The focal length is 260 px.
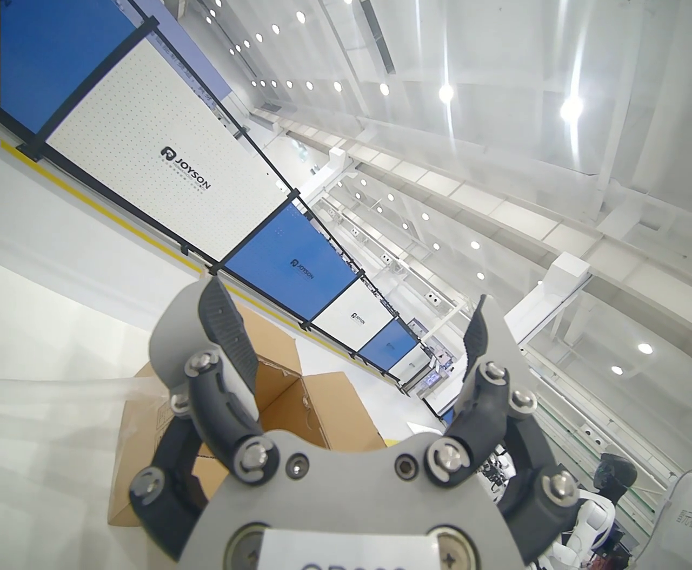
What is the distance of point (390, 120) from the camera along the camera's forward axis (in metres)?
11.005

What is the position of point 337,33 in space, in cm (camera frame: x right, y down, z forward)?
(-60.2, -916.3, 888.2)

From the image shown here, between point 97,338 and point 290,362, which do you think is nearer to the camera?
point 97,338

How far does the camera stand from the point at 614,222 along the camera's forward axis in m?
6.925

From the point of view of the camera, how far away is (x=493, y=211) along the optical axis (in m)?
8.885

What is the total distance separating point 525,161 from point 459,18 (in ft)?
15.270

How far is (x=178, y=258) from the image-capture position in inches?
85.61

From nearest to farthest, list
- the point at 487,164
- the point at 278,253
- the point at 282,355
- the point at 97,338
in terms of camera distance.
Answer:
the point at 97,338 → the point at 282,355 → the point at 278,253 → the point at 487,164

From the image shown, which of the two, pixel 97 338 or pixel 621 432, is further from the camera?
pixel 621 432

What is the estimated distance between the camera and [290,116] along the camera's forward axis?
13637 mm

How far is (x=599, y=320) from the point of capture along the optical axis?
8.102 meters

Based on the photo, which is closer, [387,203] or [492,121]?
[492,121]

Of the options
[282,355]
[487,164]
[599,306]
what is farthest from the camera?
[487,164]

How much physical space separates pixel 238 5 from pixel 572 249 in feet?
54.815

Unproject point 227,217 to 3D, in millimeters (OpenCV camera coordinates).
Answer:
(-1156, -619, 2335)

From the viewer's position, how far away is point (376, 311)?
4.265 metres

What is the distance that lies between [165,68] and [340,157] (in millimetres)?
11706

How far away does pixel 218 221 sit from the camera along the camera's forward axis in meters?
2.317

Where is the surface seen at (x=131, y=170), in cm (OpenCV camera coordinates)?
(-162.4, -83.3, 178.8)

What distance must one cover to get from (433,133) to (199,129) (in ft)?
34.107

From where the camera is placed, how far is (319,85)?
11.931m

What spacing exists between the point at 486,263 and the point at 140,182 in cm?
1099.3

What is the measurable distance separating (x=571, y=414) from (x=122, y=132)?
1543.6 cm
